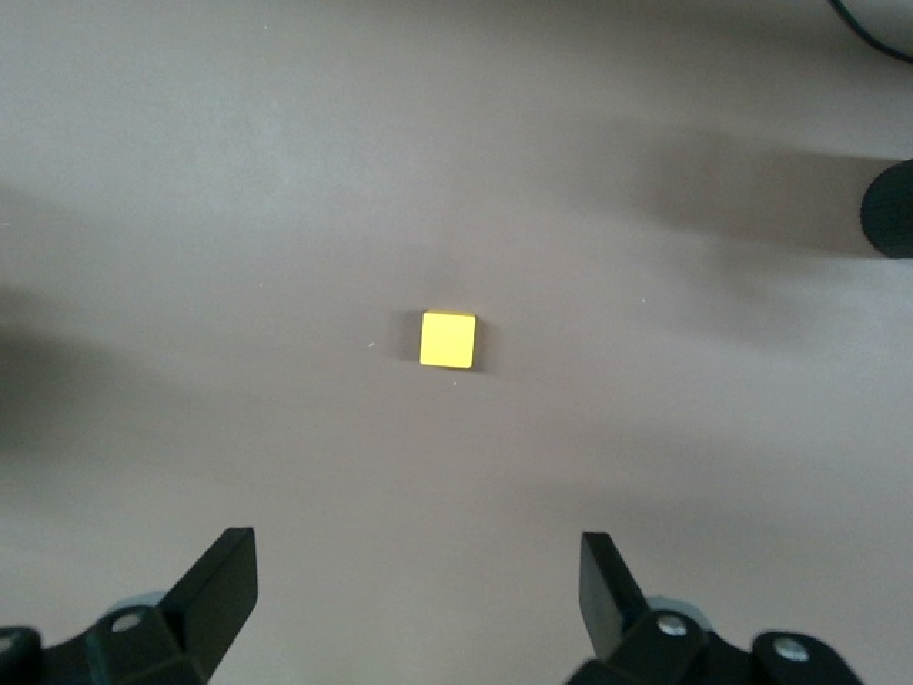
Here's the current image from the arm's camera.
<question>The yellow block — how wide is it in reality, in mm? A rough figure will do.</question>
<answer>Approx. 51 mm.</answer>
